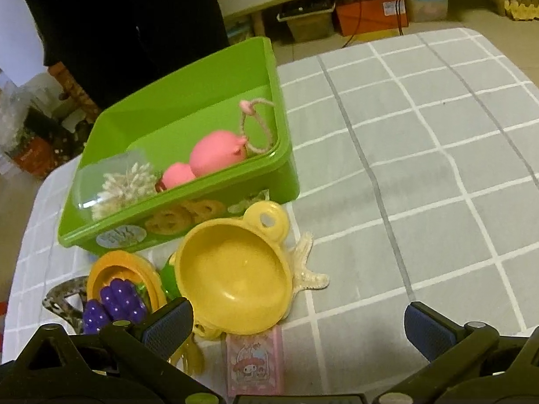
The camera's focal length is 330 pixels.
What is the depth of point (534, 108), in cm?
25.8
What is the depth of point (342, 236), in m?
0.251
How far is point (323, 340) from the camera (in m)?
0.215
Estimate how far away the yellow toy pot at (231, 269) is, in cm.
21.5
